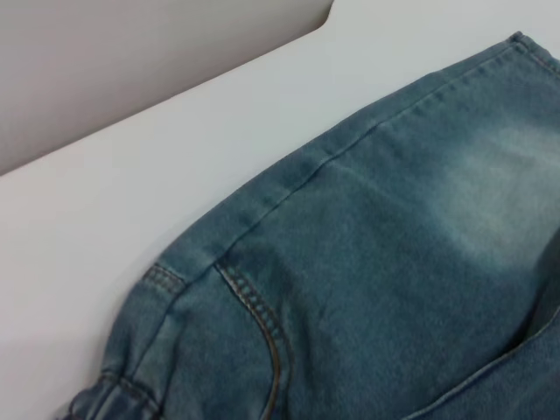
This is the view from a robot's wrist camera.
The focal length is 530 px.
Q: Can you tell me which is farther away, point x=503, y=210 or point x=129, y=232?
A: point x=503, y=210
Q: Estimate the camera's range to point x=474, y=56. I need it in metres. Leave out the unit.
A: 0.473
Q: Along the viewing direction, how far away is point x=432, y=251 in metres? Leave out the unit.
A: 0.339
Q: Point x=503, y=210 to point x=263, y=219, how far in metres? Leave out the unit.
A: 0.171
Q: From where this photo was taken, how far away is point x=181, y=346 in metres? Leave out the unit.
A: 0.272
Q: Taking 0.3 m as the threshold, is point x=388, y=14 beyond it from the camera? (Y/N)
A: Y
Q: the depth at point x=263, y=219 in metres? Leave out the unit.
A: 0.328
